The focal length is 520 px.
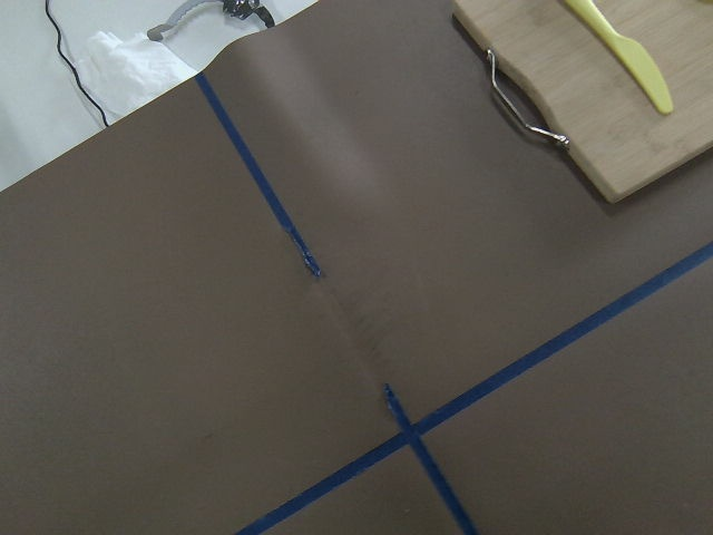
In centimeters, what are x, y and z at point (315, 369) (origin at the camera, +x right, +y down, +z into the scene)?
(-3.4, 8.2, 42.8)

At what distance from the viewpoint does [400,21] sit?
1.657ft

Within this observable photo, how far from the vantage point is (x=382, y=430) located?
15.98 inches

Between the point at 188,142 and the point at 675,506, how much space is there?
0.507m

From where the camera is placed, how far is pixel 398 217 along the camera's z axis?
451 mm

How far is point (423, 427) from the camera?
0.402 m

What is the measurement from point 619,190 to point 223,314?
344 mm

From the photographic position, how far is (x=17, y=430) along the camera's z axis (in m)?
0.455

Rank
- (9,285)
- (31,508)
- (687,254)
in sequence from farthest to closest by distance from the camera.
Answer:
(9,285) → (31,508) → (687,254)

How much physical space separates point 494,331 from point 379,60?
0.278 m

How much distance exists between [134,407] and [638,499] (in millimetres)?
401

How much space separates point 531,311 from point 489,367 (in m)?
0.056

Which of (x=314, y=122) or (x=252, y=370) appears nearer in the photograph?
(x=252, y=370)

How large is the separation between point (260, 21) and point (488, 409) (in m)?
0.551

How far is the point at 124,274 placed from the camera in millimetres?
479

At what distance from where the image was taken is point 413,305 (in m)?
0.429

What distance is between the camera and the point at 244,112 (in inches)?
19.92

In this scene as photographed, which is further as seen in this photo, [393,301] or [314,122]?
[314,122]

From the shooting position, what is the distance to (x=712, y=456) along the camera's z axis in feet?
1.199

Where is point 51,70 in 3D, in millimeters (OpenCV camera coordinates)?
(-415, -272, 702)

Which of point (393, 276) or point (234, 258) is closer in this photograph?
point (393, 276)

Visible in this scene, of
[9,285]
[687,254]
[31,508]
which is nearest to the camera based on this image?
[687,254]

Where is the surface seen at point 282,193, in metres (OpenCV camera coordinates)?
(-0.068, -0.071, 0.476)
